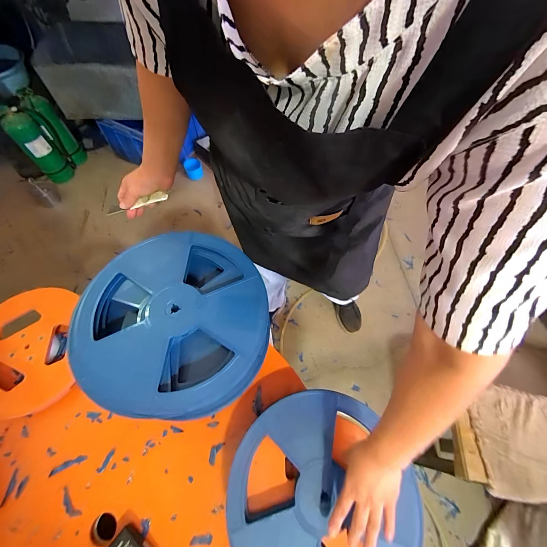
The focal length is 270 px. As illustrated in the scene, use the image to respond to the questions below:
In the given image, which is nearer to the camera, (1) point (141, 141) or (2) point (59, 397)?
(2) point (59, 397)

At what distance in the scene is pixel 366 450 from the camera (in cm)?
38.3

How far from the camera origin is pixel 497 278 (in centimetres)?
18.0

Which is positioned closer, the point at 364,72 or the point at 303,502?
the point at 364,72

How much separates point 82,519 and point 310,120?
2.374 feet

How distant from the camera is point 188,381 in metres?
0.46

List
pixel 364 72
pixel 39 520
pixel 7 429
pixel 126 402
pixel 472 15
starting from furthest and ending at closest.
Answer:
pixel 7 429 → pixel 39 520 → pixel 126 402 → pixel 364 72 → pixel 472 15

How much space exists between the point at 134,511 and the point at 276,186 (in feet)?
2.01

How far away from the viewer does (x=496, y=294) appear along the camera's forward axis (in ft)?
0.62

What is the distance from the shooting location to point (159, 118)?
1.422 ft

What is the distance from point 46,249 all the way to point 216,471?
1260 mm

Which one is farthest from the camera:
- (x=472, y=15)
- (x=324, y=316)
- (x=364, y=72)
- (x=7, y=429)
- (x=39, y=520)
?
(x=324, y=316)

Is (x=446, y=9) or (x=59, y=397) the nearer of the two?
(x=446, y=9)

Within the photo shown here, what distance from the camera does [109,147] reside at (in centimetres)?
143.4

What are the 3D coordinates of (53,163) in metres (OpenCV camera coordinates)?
(-1.052, -0.524, 1.288)

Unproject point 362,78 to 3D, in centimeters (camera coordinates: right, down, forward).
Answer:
(5.7, -12.4, 17.0)

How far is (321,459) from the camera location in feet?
1.55

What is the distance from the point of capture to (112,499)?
494mm

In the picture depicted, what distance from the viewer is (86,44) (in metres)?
1.29

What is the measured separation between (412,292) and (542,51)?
123.9 centimetres

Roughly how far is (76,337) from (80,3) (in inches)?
67.87

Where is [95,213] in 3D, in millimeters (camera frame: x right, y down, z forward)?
(-879, -294, 1327)

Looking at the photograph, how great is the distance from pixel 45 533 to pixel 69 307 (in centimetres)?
42.4
